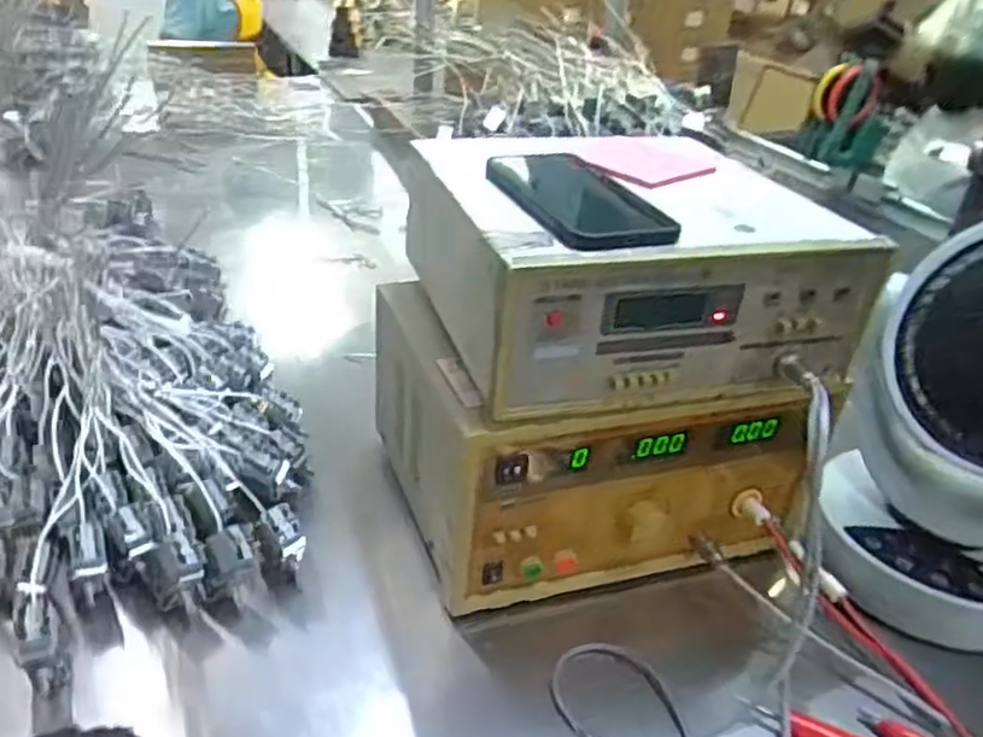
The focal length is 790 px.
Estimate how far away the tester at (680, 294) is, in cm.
59.3
